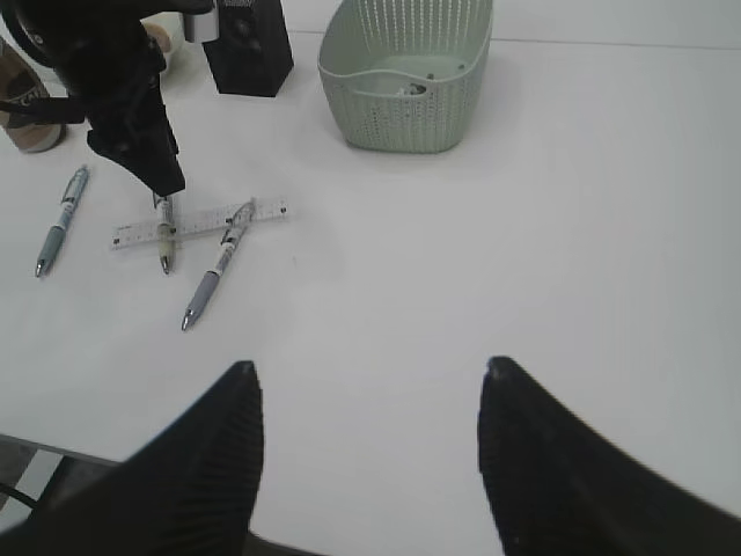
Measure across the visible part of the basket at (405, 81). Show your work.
True size ≈ 14.8 cm
Edge pixels: (320, 77), (482, 77)
Apparent size = 482 - 320 = 162 px
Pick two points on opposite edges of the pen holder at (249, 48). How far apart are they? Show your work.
True size ≈ 10.0 cm
Edge pixels: (204, 48), (291, 48)
Apparent size = 291 - 204 = 87 px
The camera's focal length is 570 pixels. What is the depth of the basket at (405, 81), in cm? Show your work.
Distance from the camera = focal length × true size / apparent size = 570 × 14.8 / 162 = 52.1 cm
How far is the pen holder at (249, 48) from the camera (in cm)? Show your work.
Distance from the camera = focal length × true size / apparent size = 570 × 10.0 / 87 = 65.5 cm
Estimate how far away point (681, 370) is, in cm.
39.6
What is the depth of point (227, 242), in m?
0.50
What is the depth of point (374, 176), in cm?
55.5
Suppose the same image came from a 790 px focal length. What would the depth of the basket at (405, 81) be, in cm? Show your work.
Distance from the camera = focal length × true size / apparent size = 790 × 14.8 / 162 = 72.2 cm
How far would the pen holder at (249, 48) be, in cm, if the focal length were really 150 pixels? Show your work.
Distance from the camera = focal length × true size / apparent size = 150 × 10.0 / 87 = 17.2 cm
